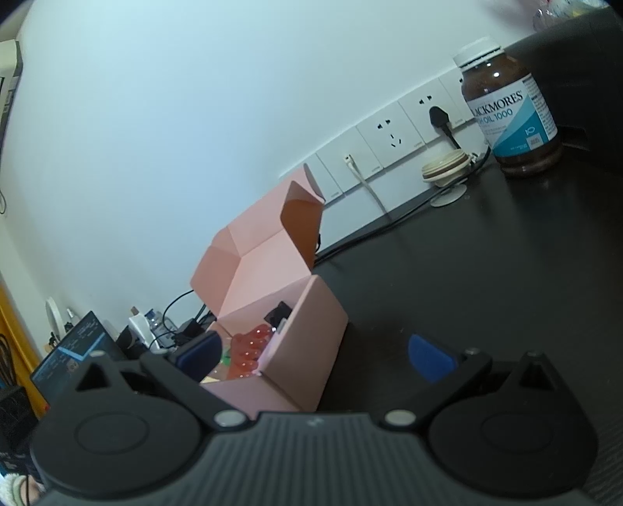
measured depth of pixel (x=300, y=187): 11.9 in.
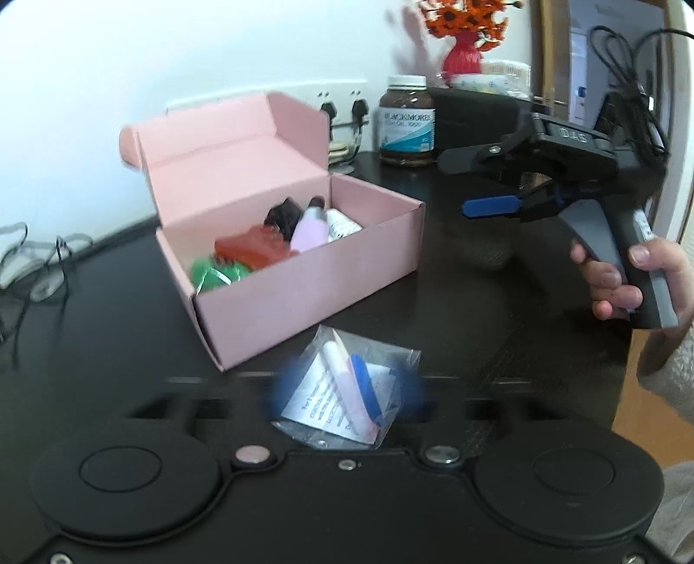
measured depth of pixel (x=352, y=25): 20.5 in.
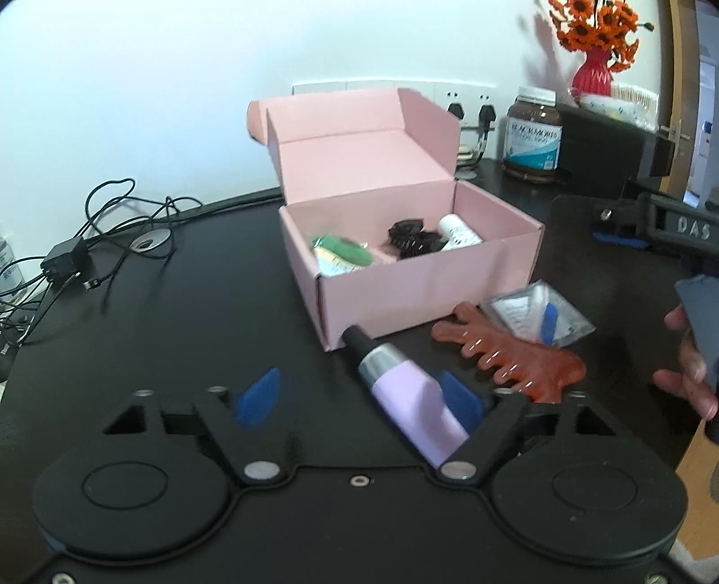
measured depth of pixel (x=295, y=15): 14.7 in.
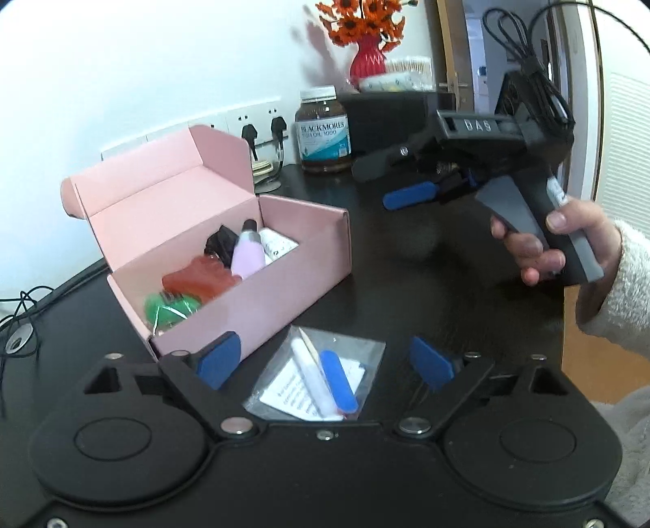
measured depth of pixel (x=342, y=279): 10.4 in.
